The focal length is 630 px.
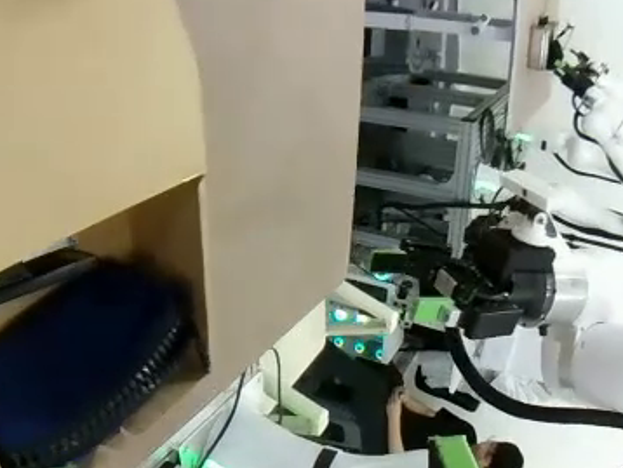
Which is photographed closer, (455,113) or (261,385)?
(261,385)

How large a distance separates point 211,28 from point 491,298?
357 millimetres

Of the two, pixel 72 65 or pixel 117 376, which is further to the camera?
pixel 117 376

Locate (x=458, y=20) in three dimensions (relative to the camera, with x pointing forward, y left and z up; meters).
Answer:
(2.260, -0.566, 0.814)

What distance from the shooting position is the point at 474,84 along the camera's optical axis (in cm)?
310.3

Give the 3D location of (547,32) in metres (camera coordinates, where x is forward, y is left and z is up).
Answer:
(2.264, -0.926, 0.793)

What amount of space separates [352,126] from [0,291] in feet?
1.99

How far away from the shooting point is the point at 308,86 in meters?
0.75

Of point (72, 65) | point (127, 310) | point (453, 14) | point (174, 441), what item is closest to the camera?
point (72, 65)

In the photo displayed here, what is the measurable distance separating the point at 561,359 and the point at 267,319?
0.36 m

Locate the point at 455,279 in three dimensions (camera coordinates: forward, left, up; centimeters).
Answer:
(58.5, -13.6, -4.1)

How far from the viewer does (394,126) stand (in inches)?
97.48

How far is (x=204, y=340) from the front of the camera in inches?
20.02

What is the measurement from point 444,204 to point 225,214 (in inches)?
73.44

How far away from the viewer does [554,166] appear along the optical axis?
3.04m

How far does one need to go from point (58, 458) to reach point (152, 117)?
22.9 centimetres

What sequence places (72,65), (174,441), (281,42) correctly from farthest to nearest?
(174,441), (281,42), (72,65)

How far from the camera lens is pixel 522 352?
247.9 centimetres

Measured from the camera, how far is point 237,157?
646mm

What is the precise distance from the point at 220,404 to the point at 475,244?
1.763 ft

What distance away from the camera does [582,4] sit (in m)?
3.46

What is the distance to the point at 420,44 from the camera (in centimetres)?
263.2

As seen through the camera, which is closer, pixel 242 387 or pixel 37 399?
pixel 37 399
